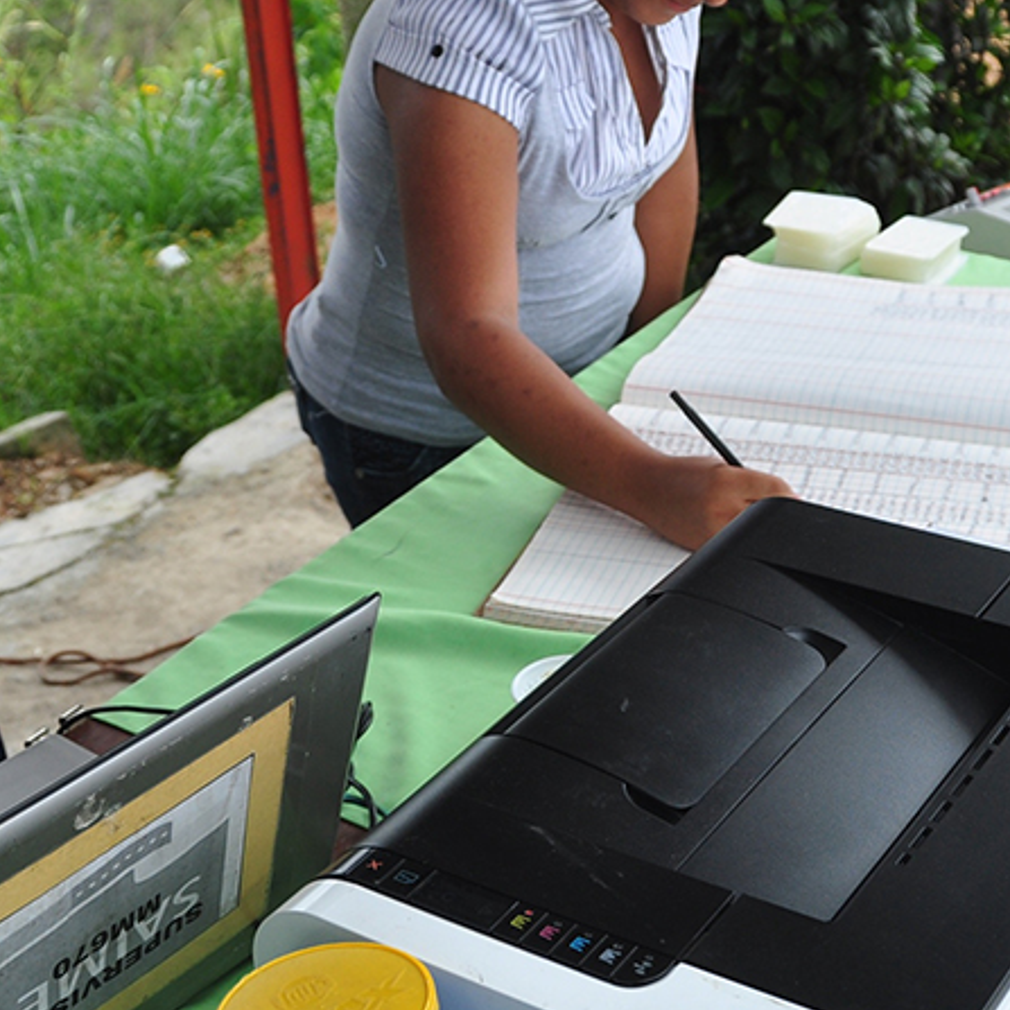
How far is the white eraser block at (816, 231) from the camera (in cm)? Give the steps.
Edge pixels: (767, 225), (881, 226)
True size ≈ 11.8 cm
Apparent size = √((881 − 767)² + (226 − 225)²) = 114 px
Focal length ≈ 1790 px
Depth = focal length × true size ÷ apparent size = 1790 × 11.8 ÷ 114 = 185.3 cm
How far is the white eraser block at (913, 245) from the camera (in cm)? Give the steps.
Edge pixels: (866, 243), (961, 258)
True size ≈ 9.7 cm
Apparent size = √((961 − 866)² + (258 − 243)²) = 96 px
Depth = focal length × true size ÷ apparent size = 1790 × 9.7 ÷ 96 = 180.9 cm
